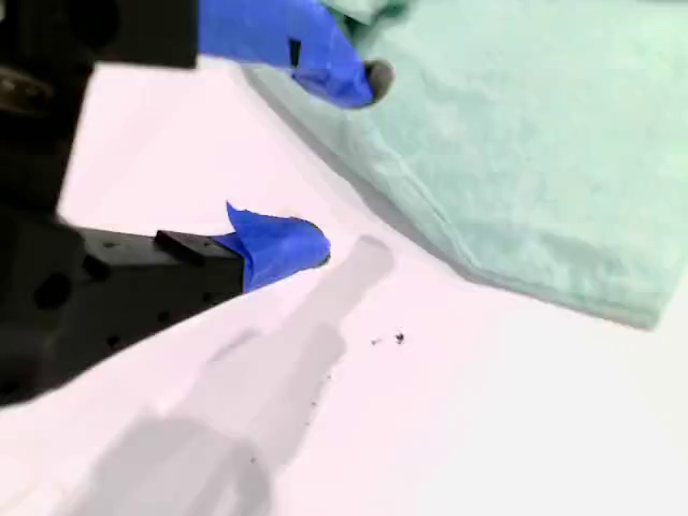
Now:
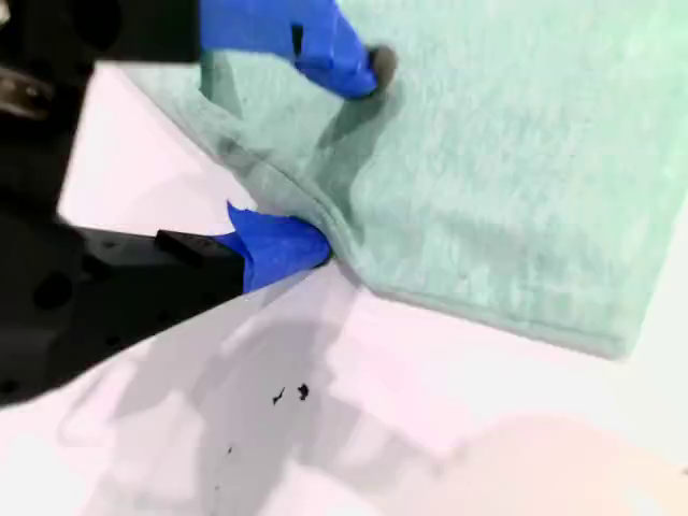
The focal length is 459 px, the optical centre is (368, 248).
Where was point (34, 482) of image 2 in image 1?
[58, 436]
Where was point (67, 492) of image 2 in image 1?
[96, 447]
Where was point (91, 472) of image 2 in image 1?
[129, 428]
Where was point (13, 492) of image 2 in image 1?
[28, 446]
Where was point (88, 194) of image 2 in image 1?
[162, 190]
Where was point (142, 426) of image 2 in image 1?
[192, 389]
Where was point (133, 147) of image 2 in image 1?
[215, 160]
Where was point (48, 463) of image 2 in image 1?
[78, 419]
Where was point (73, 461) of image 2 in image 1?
[108, 418]
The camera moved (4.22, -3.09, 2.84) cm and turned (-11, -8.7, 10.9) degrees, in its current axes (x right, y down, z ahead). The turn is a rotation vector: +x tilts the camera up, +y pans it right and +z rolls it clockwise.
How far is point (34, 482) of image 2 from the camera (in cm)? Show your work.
Same point in image 1: (58, 436)
Lens distortion: too large to triangulate
Depth ≈ 15.3 cm
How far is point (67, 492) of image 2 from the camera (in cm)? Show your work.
Same point in image 1: (96, 447)
Lens distortion: too large to triangulate
Depth ≈ 14.7 cm
